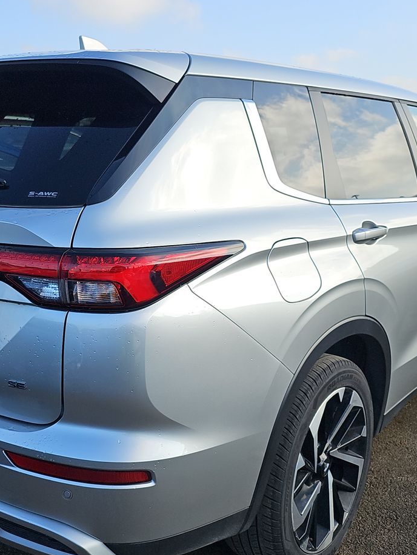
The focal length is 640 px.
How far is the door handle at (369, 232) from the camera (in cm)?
198.7
